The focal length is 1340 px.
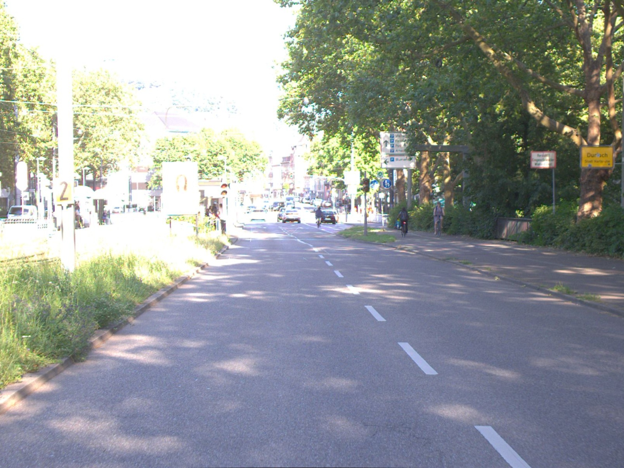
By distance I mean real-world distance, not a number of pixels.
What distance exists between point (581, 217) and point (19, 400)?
36.6 m

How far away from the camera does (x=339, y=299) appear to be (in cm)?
2236

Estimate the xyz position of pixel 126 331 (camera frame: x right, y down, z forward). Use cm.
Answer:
(-225, 118, 1625)

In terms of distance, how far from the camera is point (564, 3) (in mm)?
44920

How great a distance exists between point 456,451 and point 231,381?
3.66 metres

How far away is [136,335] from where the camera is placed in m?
15.8

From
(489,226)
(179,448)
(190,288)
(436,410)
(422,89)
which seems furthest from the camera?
(489,226)

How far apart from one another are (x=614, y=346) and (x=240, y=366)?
4881mm

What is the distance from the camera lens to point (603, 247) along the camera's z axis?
40.8 m

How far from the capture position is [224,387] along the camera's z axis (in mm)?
11490

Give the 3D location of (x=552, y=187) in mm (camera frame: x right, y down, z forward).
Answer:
(10111, -1936, 56445)

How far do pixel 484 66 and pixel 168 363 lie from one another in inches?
1515

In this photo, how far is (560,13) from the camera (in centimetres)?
4983

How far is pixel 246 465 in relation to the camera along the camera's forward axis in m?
7.88

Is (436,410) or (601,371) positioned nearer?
(436,410)

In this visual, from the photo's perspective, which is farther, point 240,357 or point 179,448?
point 240,357

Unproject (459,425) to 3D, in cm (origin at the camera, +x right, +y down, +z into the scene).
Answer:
(105, 135, 952)

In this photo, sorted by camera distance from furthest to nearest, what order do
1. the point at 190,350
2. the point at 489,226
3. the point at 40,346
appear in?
1. the point at 489,226
2. the point at 190,350
3. the point at 40,346

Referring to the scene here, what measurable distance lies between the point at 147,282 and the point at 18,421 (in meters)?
11.6

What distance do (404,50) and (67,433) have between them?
139 ft

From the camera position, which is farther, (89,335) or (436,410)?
(89,335)

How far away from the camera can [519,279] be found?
96.8ft

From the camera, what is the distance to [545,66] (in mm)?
51603
